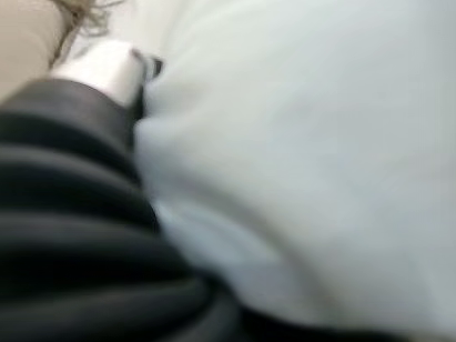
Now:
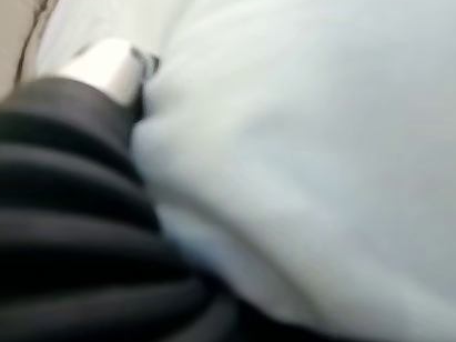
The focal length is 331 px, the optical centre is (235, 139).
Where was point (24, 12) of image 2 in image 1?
[39, 62]
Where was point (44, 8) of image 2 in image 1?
[58, 56]
